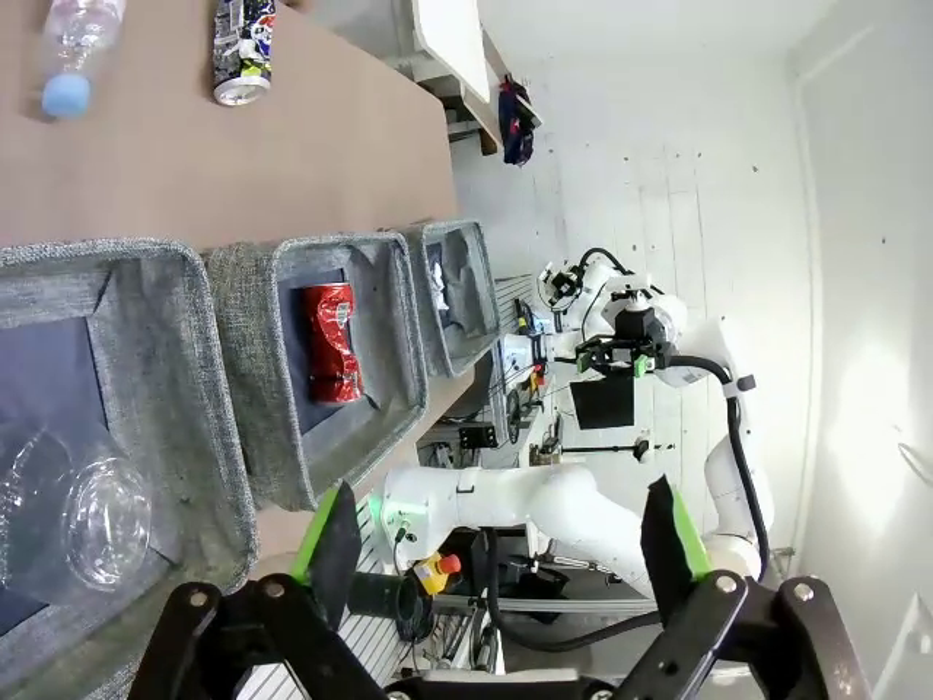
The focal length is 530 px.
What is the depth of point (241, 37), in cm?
36.9
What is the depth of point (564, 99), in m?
3.216
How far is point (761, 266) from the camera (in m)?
3.144
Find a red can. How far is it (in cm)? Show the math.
Pixel: (330, 341)
Edges: (325, 283), (338, 404)
Size in pixels = sqrt((338 - 325)^2 + (404 - 283)^2) = 122 px
True size ≈ 11.9 cm
Depth = focal length * true size / size in pixels = 530 * 11.9 / 122 = 51.7 cm
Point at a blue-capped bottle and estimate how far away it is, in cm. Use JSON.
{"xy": [72, 43], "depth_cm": 20.7}
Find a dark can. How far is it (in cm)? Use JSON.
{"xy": [244, 51], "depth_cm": 37.2}
